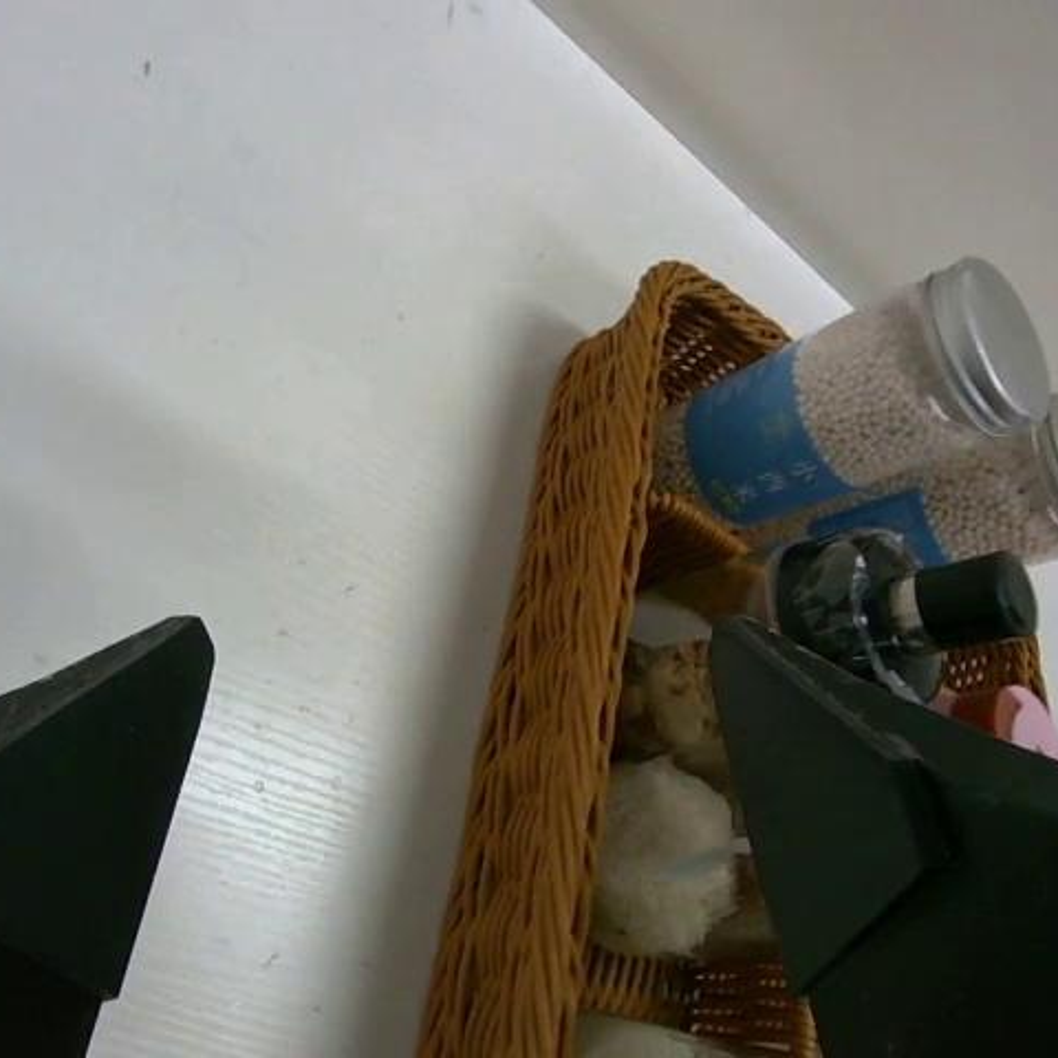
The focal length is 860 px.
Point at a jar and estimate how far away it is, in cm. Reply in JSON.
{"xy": [929, 373], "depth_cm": 26.2}
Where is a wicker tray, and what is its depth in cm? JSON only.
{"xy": [512, 979], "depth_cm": 22.1}
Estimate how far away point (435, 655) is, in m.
0.294
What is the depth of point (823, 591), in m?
0.247
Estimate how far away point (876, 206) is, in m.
0.557
